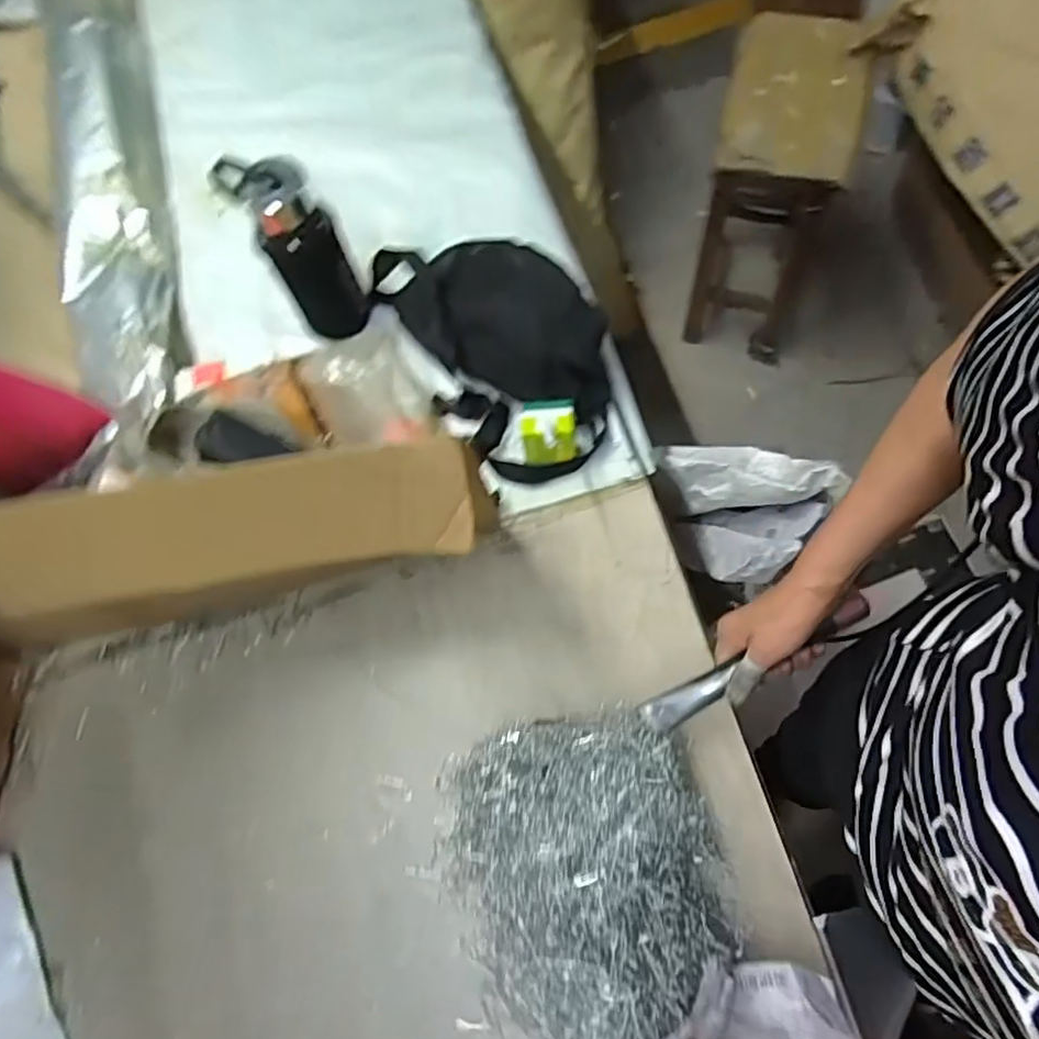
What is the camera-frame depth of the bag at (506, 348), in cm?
68.8
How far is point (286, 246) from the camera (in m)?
0.649
